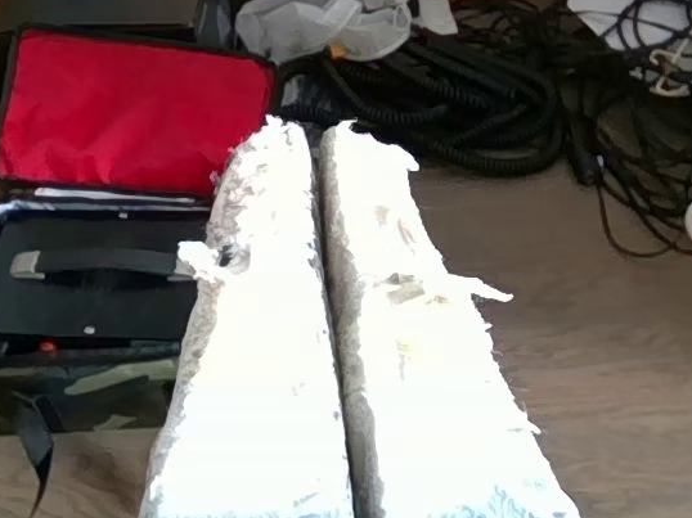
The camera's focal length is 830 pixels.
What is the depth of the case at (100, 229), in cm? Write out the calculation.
Physical span ≈ 41.7 cm
Opposite edges: (48, 425), (151, 40)
Span in the image = √((151 − 48)² + (425 − 40)²) = 399 px
Depth = focal length × physical span / span in the image = 830 × 41.7 / 399 = 86.7 cm
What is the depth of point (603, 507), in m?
0.736
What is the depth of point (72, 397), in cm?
75.4
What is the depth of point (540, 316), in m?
0.890
